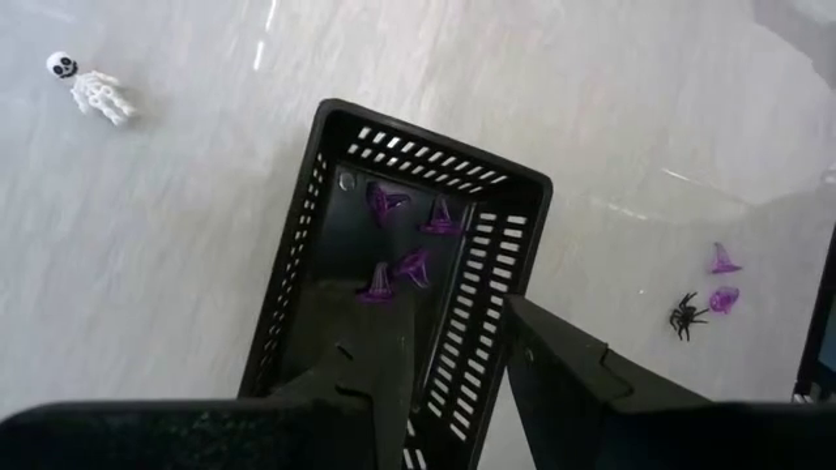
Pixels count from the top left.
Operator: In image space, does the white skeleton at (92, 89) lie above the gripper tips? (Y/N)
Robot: Y.
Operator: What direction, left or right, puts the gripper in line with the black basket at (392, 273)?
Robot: Going by the photo, left.
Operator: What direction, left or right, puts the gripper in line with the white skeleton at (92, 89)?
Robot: Going by the photo, left.
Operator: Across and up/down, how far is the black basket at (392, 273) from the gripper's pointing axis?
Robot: It's 2.7 centimetres left and 4.1 centimetres down in the gripper's frame.
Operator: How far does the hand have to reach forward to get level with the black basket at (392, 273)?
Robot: Close to 11.4 centimetres.
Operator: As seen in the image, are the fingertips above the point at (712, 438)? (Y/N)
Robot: Y.
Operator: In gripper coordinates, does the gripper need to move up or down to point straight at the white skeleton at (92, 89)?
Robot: It's up in the gripper's frame.
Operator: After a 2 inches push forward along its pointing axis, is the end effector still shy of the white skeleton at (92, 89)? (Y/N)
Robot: Y.
